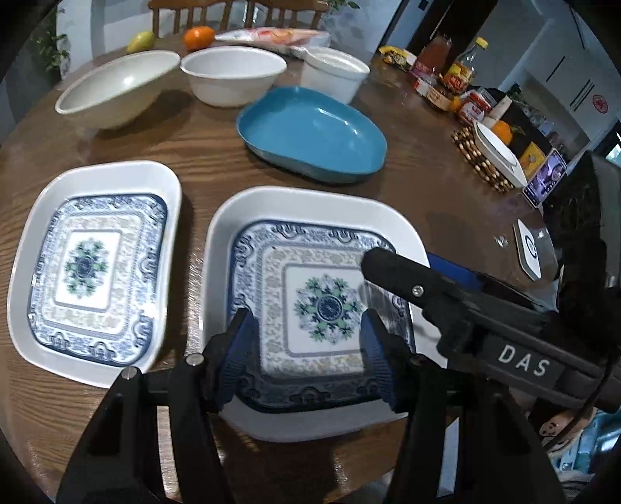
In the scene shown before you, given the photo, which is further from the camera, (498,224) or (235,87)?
(498,224)

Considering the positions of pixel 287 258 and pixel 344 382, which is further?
pixel 287 258

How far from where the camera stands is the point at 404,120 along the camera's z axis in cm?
30.7

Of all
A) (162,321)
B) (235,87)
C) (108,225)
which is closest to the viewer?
(162,321)

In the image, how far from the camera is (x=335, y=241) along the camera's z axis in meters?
0.163

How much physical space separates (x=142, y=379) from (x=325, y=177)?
6.53 inches

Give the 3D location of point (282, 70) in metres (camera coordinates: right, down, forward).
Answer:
(-0.029, -0.180, 0.182)

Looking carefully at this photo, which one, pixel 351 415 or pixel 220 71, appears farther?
pixel 220 71

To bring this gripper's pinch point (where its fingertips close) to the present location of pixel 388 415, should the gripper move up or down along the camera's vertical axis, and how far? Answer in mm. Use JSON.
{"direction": "down", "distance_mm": 55}

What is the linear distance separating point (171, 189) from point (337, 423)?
168mm

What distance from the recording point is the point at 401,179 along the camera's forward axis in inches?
8.87

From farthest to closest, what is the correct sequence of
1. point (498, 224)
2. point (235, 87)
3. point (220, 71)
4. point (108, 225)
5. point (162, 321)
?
1. point (498, 224)
2. point (220, 71)
3. point (235, 87)
4. point (108, 225)
5. point (162, 321)

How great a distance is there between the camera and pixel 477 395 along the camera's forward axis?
0.177 ft

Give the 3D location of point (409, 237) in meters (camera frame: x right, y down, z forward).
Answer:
(0.073, -0.012, 0.167)

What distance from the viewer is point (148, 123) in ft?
0.553

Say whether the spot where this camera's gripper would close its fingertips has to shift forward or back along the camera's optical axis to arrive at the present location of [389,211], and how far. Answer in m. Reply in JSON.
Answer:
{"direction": "forward", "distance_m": 0.038}

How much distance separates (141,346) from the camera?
98mm

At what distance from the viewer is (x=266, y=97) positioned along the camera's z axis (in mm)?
188

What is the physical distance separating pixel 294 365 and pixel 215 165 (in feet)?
0.503

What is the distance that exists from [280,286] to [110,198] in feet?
0.472

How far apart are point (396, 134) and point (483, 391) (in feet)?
0.989

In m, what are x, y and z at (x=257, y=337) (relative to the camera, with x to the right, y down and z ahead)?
(-0.029, 0.045, 0.120)

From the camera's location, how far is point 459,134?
34.5 centimetres

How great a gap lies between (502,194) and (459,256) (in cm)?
26.6

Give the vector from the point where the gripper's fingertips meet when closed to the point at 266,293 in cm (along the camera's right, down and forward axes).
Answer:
(-2.6, -1.2, 0.2)

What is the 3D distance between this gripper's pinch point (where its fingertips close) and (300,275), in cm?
2.6

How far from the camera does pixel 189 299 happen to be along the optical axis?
0.393ft
